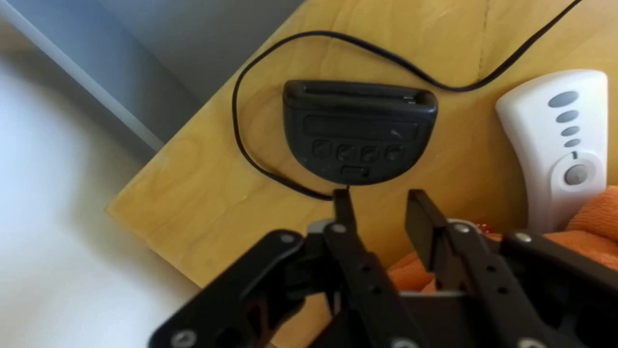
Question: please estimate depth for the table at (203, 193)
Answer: 277 mm.

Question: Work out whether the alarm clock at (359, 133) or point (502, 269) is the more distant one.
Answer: The alarm clock at (359, 133) is farther.

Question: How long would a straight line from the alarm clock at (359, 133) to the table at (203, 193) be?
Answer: My estimate is 134 mm.

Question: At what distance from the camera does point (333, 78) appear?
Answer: 244 mm from the camera.

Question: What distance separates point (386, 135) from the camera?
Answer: I'd estimate 218 mm.

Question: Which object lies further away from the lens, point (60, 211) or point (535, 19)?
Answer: Point (60, 211), I'd say.

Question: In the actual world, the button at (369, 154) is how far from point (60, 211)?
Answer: About 280 mm apart.

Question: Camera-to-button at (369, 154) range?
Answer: I'd estimate 223 mm.

